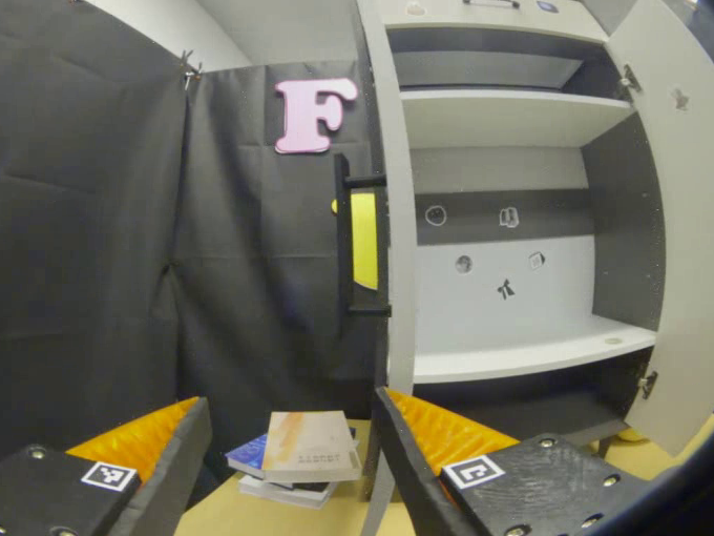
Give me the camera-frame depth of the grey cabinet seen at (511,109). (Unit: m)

0.485 meters

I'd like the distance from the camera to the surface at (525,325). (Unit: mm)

673 millimeters

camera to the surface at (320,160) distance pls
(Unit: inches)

39.6 inches

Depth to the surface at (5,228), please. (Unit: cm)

38.9 centimeters

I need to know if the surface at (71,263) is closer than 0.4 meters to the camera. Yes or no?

no

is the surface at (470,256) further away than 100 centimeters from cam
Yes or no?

no

